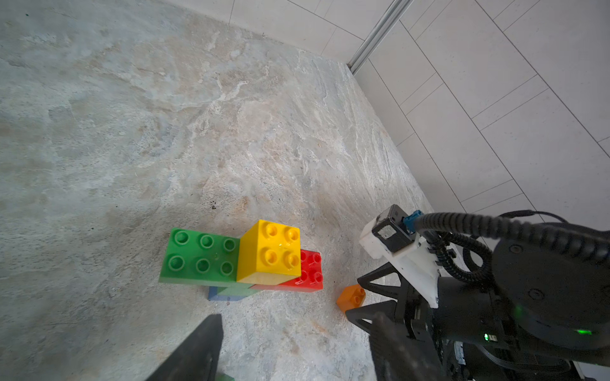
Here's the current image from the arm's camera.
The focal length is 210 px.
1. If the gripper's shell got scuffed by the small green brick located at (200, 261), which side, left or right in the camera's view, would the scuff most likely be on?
left
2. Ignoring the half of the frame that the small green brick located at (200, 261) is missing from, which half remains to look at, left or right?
left
